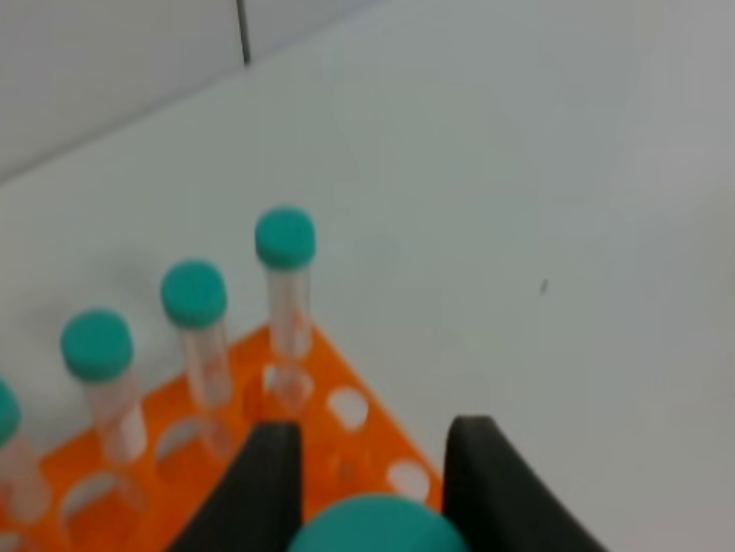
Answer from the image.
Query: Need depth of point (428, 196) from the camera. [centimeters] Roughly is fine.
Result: Roughly 47 centimeters
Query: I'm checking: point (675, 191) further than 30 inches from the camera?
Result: Nope
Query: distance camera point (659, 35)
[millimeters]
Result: Roughly 557 millimeters
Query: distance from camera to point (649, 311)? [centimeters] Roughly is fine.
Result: Roughly 42 centimeters
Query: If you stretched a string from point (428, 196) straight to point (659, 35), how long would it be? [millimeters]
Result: Roughly 199 millimeters
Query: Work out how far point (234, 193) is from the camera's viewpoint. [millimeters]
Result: Roughly 477 millimeters
